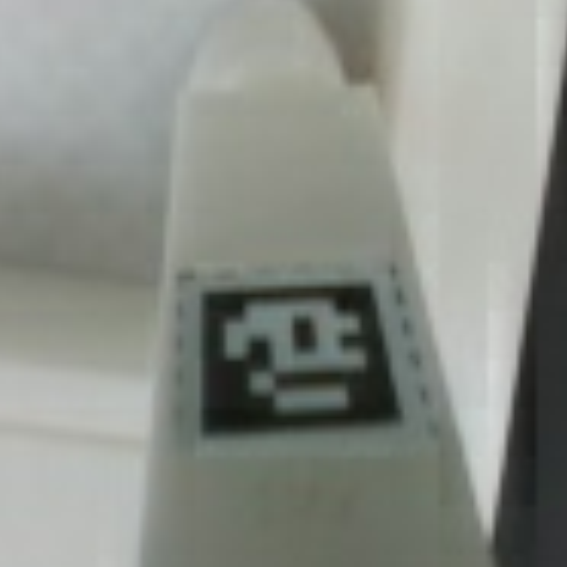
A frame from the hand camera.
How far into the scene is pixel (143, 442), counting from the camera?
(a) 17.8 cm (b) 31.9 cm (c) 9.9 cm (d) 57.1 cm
a
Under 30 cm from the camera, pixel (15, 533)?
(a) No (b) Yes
b
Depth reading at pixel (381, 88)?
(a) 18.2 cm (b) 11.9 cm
a
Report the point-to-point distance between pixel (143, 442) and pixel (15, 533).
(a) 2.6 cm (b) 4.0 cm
a
